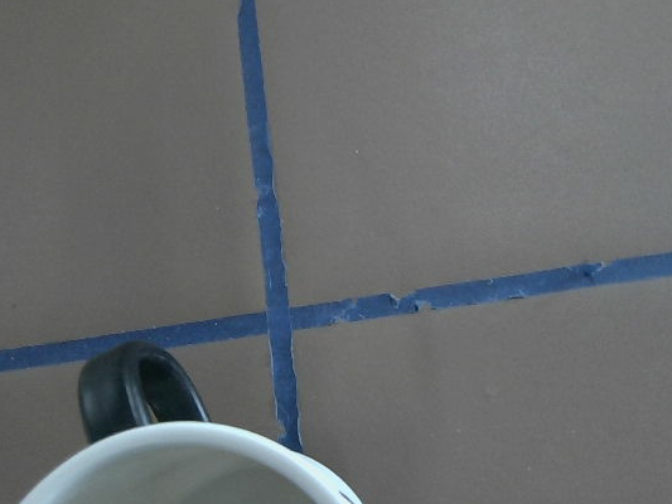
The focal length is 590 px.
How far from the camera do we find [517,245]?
0.810 ft

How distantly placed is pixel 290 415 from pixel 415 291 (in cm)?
7.2

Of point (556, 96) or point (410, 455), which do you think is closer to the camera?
point (410, 455)

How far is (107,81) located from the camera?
0.975 ft

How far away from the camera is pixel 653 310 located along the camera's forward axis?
9.14 inches

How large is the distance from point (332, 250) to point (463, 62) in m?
0.11

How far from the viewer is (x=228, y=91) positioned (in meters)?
0.29

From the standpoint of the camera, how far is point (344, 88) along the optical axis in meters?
0.28

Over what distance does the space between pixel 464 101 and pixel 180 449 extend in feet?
0.64

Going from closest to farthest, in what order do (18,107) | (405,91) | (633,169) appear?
(633,169) → (405,91) → (18,107)

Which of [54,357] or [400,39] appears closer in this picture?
[54,357]

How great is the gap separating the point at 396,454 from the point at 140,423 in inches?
4.36

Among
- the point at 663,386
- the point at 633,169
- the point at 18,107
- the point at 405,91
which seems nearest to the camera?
the point at 663,386

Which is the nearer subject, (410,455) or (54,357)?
(410,455)

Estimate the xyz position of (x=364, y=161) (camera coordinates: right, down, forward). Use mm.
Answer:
(13, -41, 267)

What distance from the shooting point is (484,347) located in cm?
23.5

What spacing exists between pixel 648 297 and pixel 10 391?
270mm

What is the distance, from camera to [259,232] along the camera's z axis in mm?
262

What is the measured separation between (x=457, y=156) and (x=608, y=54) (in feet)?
0.28

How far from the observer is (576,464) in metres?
0.22

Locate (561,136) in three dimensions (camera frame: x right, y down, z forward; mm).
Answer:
(99, -51, 260)

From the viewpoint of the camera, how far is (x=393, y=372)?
236 millimetres

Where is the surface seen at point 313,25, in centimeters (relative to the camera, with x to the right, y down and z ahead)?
(-1.1, -11.2, 29.3)
